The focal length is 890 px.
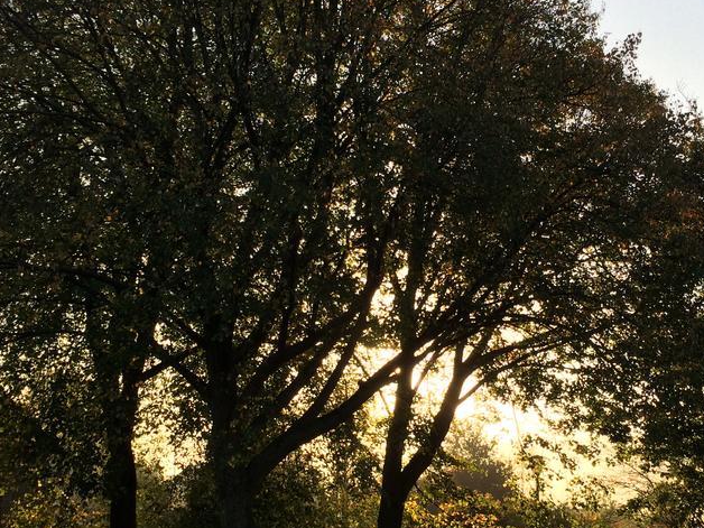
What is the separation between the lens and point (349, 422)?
17.7 meters

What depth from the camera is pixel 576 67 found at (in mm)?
15973

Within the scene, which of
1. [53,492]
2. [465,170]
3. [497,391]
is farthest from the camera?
[497,391]

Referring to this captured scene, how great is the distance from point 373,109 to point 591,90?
4520mm

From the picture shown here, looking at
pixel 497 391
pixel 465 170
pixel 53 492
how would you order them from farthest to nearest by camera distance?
pixel 497 391 > pixel 53 492 > pixel 465 170

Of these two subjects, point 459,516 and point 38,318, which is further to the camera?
point 459,516

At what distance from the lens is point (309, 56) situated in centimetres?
1450

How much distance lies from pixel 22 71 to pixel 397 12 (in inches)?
247

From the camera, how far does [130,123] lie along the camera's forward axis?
14573 mm

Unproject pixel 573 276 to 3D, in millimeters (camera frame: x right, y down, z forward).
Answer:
(4064, 225, 16178)

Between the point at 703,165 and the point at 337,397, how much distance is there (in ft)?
36.1

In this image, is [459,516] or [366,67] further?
[459,516]

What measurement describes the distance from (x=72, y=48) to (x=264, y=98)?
4011mm

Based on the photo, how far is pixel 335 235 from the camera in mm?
13617

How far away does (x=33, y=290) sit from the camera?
13.9m

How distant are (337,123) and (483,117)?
7.40ft

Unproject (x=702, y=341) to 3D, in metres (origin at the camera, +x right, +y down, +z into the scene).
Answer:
(6.82, 1.50, 16.96)

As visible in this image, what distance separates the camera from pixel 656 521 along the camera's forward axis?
2034 cm

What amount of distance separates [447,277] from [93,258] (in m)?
6.12

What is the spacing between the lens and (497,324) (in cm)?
1754

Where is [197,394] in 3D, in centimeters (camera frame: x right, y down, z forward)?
(-296, 251, 1713)

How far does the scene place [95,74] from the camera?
15665 mm
